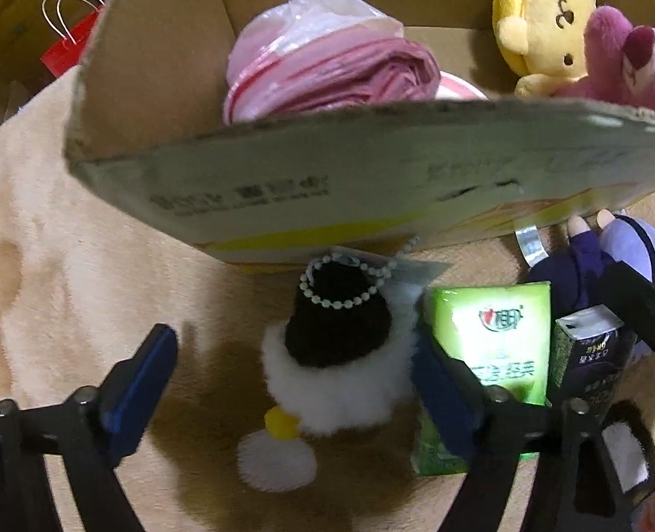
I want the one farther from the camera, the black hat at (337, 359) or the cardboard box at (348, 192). That's the black hat.
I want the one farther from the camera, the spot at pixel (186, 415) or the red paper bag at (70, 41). That's the red paper bag at (70, 41).
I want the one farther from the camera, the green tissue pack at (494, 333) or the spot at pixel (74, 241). That's the spot at pixel (74, 241).
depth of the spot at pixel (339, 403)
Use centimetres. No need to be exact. Close to 10 cm.
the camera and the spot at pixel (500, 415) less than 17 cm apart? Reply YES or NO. YES
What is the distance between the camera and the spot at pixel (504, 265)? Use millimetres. The camera is 136 mm from the spot at pixel (504, 265).
